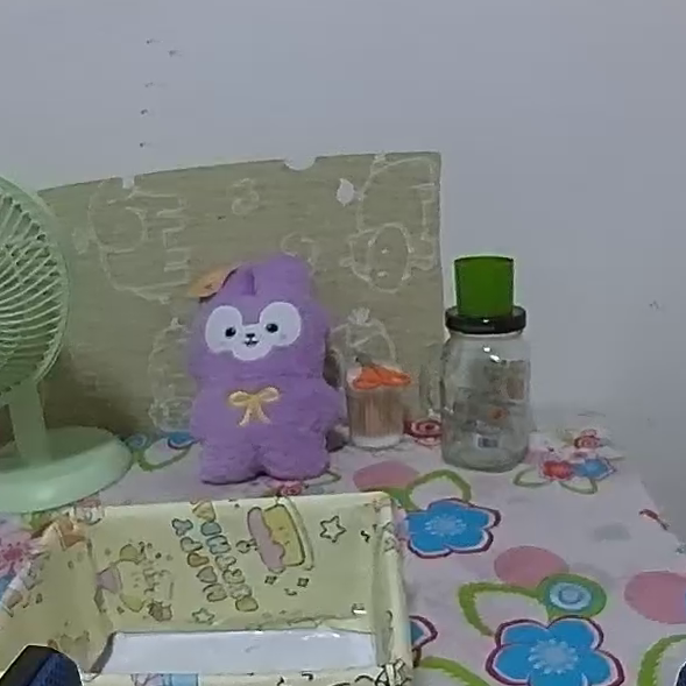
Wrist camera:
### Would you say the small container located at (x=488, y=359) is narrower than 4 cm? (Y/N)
N.

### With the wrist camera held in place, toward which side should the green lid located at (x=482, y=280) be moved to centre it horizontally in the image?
left

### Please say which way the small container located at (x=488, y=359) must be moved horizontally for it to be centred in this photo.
left

